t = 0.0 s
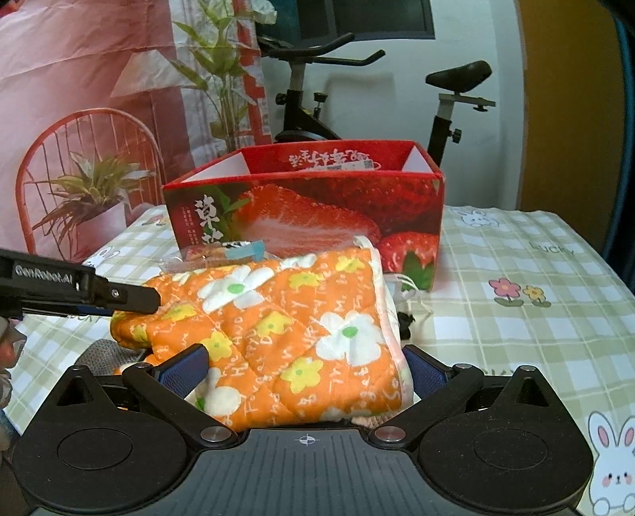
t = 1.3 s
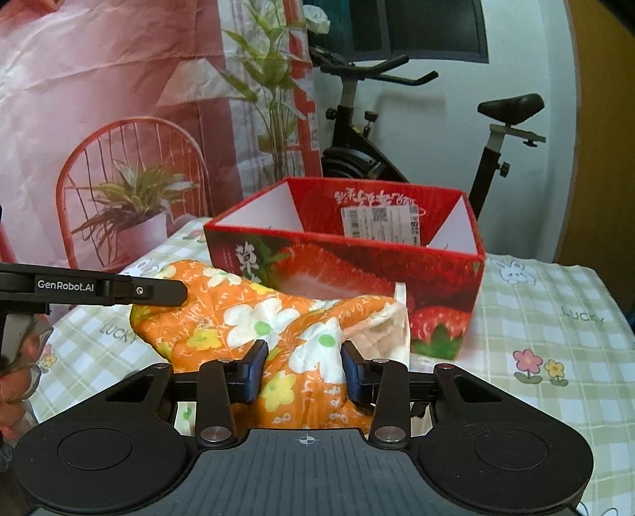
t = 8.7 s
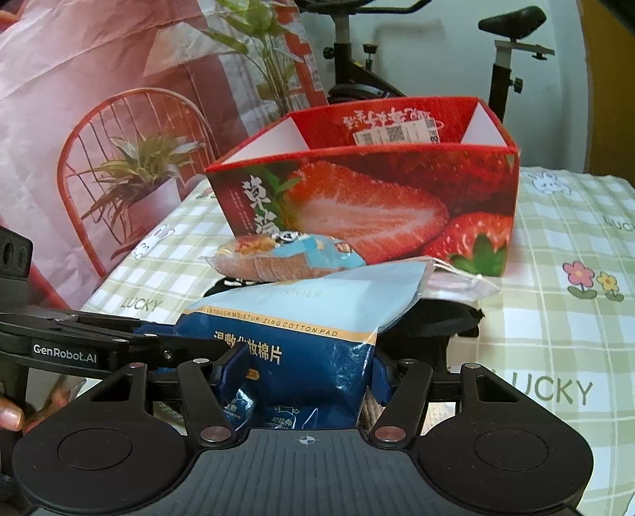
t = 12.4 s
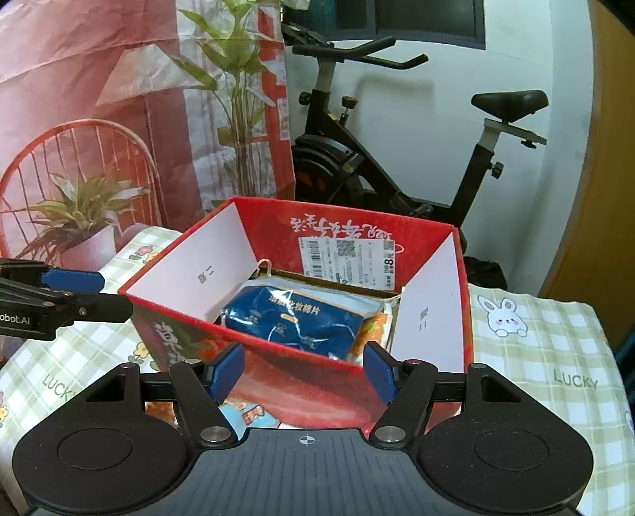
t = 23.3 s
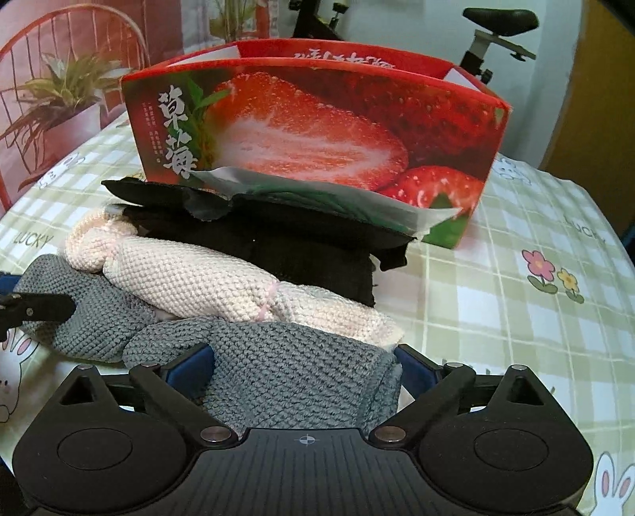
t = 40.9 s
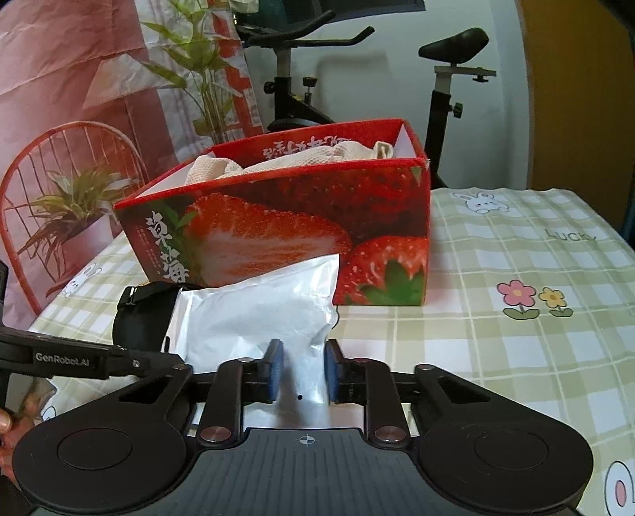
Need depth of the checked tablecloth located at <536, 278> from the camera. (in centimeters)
23.2
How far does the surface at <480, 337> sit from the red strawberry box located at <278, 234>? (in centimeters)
18.3
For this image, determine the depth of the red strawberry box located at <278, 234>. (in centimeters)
23.6
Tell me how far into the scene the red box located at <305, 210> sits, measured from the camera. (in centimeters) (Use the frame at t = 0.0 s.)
28.3
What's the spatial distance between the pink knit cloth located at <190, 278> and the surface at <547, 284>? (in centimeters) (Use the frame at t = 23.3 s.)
28.4
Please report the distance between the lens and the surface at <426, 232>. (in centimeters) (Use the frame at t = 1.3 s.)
44.7
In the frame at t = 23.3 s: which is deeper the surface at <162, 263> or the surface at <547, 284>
surface at <547, 284>
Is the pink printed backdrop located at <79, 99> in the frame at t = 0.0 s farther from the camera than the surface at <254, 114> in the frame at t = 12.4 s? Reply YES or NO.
NO
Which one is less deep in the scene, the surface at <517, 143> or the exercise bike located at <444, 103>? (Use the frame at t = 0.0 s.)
surface at <517, 143>
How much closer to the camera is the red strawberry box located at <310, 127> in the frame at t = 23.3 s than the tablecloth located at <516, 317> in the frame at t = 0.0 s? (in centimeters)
6.1
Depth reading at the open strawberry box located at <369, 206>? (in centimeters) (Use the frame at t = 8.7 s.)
25.2
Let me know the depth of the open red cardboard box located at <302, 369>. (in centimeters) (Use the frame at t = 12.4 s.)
19.3
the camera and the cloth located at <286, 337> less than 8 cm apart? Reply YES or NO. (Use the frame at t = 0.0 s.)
NO
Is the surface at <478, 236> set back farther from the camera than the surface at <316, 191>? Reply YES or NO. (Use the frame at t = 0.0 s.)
YES
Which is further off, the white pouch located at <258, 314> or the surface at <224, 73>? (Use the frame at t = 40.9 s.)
surface at <224, 73>
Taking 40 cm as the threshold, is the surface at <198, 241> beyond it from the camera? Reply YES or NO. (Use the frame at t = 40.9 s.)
NO
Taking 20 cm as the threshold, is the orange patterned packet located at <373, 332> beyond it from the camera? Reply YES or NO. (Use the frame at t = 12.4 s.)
YES
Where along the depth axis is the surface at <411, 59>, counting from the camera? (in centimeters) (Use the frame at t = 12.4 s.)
80.9
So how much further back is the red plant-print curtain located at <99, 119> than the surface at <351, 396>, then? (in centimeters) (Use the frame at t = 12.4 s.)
24.1
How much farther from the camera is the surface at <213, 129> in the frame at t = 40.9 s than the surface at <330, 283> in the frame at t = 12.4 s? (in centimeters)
38.9
